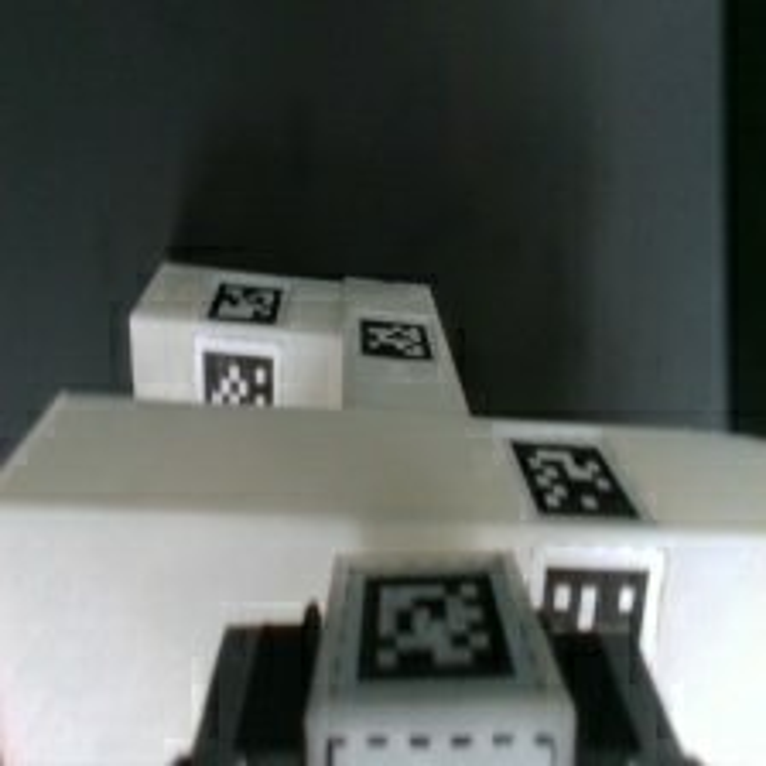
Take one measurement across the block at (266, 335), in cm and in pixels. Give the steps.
Physical span ≈ 5.6 cm
Endpoints: (131, 335), (340, 335)
Span in the image = 340 - 131 = 209 px
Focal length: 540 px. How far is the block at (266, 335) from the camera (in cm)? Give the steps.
Depth = focal length * physical span / span in the image = 540 * 5.6 / 209 = 14.5 cm
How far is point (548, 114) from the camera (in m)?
0.18
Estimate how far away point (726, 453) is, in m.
0.12
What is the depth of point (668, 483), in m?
0.11
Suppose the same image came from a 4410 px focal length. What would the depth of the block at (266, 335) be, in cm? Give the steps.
Depth = focal length * physical span / span in the image = 4410 * 5.6 / 209 = 118.2 cm
